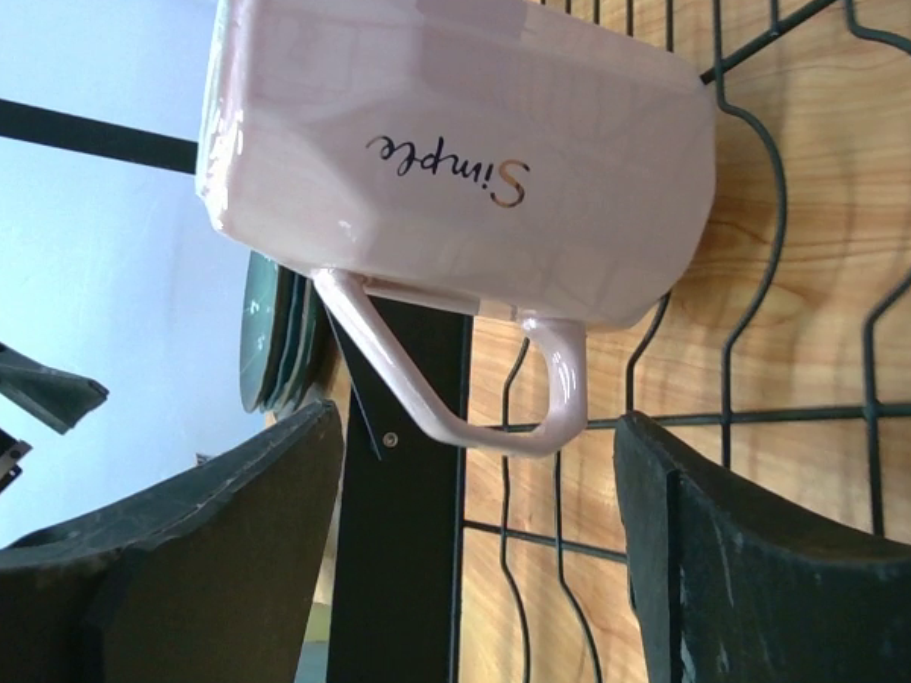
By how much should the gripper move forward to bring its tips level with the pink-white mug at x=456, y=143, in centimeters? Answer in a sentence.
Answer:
Measured along the approach axis, the fingertips are short of the pink-white mug at x=456, y=143 by 3.2 cm.
